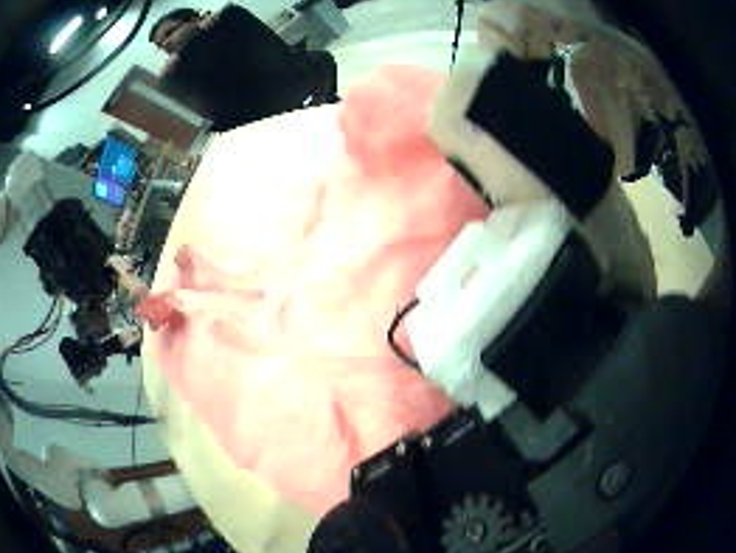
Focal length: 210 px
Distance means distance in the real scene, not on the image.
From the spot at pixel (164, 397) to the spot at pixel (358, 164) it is 56 cm.
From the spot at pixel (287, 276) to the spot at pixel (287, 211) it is 7 cm.
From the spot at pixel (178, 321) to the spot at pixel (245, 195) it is 24 cm.
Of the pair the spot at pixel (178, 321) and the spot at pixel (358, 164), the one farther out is the spot at pixel (178, 321).
